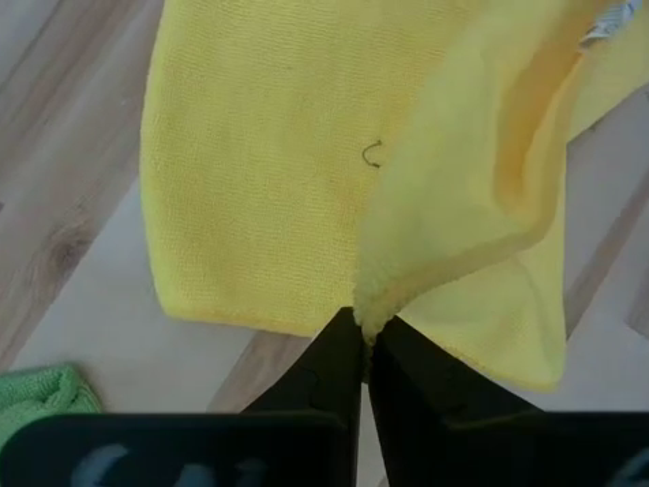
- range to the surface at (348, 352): 0.078 m
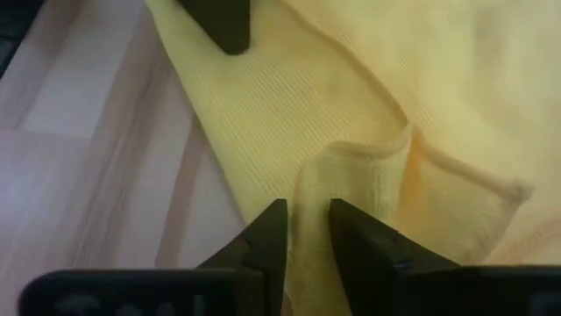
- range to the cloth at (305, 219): 0.116 m
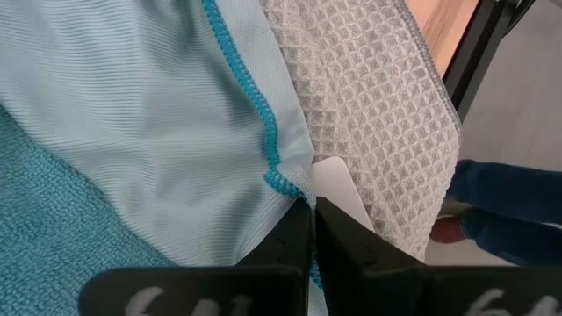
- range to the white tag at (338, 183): 0.138 m
